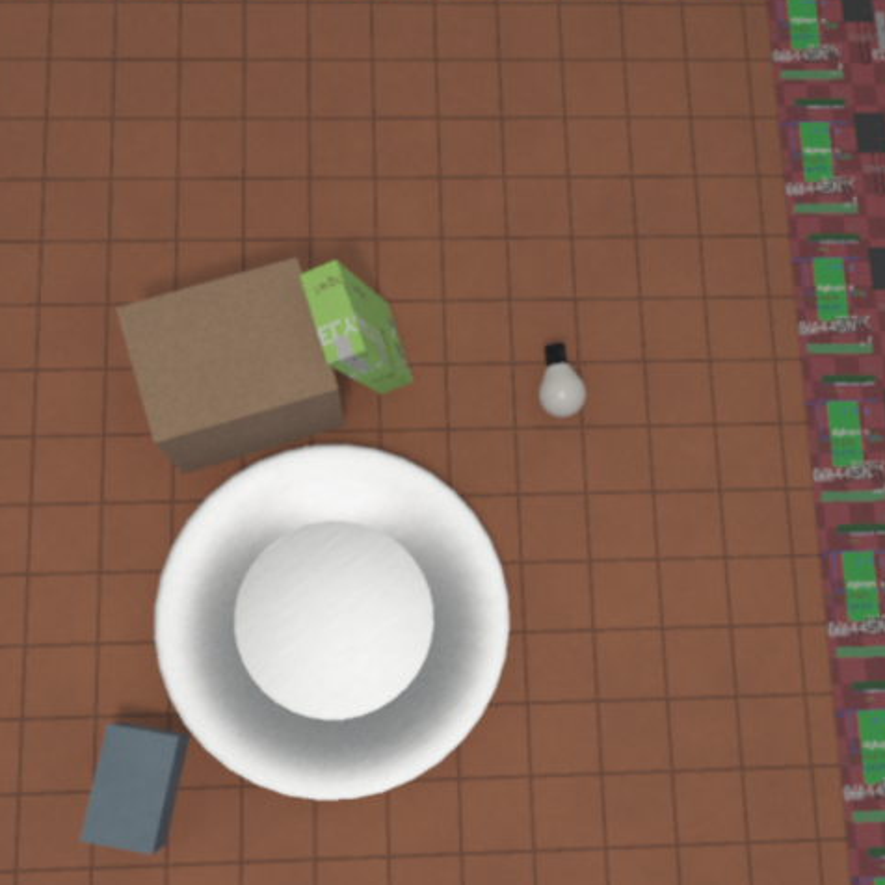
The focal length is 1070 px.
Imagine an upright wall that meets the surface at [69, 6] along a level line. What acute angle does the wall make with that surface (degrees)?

88

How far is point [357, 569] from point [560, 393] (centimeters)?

16.0

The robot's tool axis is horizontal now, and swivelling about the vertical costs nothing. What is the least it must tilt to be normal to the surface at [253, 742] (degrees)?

77

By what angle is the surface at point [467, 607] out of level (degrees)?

13

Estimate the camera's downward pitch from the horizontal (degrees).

76

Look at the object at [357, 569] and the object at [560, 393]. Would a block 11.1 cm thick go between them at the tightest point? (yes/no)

no

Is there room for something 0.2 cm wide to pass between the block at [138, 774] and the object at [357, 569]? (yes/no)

yes

